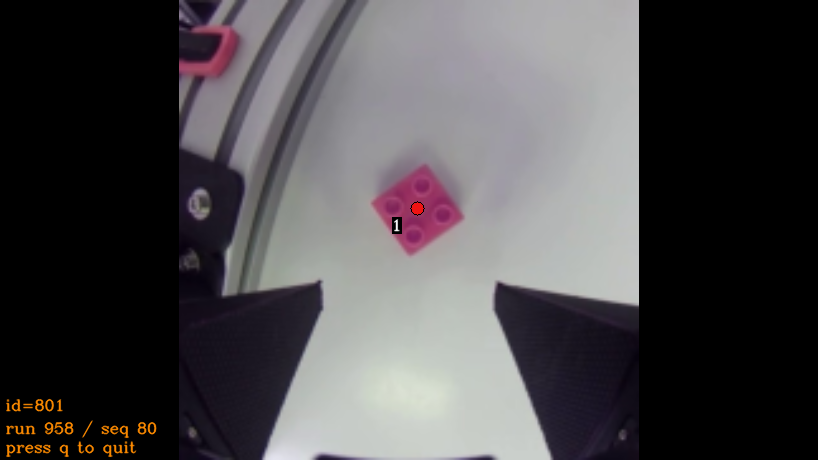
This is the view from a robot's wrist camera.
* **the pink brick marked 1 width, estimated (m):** 0.031
